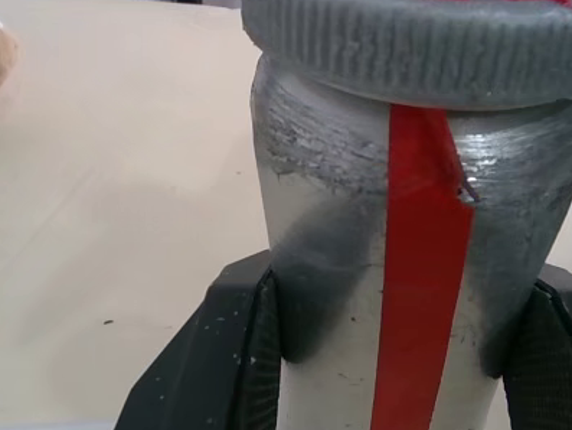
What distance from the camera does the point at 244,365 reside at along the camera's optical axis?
0.219 feet

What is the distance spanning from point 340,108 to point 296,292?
28 millimetres

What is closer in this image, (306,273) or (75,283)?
(306,273)

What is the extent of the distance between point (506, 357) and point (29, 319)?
27.3 centimetres

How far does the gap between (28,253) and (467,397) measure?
311 mm

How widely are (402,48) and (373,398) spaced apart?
0.164ft

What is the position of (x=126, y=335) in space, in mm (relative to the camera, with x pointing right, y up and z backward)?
(-79, -60, -290)

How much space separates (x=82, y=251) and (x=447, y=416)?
11.55 inches

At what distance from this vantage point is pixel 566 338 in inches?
2.62

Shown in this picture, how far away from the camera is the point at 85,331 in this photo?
0.293 m

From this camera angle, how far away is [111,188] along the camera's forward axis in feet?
1.281

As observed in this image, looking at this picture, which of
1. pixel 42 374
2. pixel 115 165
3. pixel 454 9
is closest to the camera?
pixel 454 9

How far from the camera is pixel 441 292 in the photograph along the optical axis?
2.67 inches

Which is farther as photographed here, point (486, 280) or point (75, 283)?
point (75, 283)

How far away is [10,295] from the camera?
314mm

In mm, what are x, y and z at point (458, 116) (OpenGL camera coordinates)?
(19, 11, -59)

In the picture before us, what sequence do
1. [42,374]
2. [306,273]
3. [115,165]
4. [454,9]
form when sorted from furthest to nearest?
[115,165] → [42,374] → [306,273] → [454,9]

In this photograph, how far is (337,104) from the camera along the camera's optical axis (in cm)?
6.3

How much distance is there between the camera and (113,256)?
338mm

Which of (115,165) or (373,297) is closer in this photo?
(373,297)

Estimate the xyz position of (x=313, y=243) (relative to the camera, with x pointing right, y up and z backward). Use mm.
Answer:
(4, -3, -71)

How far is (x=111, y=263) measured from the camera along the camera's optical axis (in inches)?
13.09
